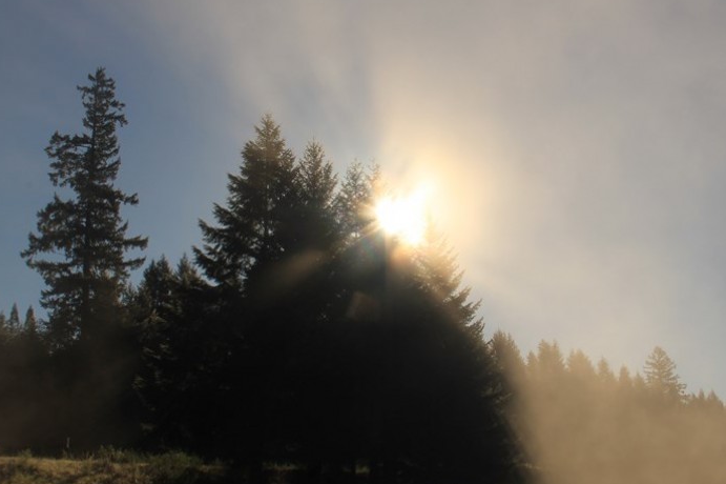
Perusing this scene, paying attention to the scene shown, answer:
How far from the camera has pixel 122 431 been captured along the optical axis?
4133 centimetres

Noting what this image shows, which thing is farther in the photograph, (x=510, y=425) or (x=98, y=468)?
(x=510, y=425)

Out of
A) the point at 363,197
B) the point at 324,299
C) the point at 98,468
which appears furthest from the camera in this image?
the point at 363,197

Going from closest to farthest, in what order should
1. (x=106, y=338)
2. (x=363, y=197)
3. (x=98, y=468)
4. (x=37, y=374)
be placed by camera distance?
(x=98, y=468)
(x=363, y=197)
(x=106, y=338)
(x=37, y=374)

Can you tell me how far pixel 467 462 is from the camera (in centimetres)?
2624

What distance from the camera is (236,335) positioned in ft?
78.4

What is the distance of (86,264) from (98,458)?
15.4m

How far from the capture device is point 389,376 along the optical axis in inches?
1030

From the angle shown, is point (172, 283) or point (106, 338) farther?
point (106, 338)

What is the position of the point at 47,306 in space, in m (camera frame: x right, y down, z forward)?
(-16.81, 3.46, 36.72)

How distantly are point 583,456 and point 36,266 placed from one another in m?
52.7

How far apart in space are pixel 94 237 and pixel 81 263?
157cm

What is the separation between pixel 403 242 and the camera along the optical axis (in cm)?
2889

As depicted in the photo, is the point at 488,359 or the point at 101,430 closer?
the point at 488,359

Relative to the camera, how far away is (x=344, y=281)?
2652 cm

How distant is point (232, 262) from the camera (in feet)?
86.1

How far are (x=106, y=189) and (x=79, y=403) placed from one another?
1209cm

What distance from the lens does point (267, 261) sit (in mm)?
25199

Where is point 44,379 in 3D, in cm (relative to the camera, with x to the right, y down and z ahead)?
(-2069, 894, 4475)

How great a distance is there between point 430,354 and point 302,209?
25.3 ft

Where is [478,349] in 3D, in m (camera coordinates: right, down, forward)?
(4.89, 4.55, 28.28)

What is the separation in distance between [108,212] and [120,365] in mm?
9748

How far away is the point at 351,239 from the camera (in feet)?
94.3
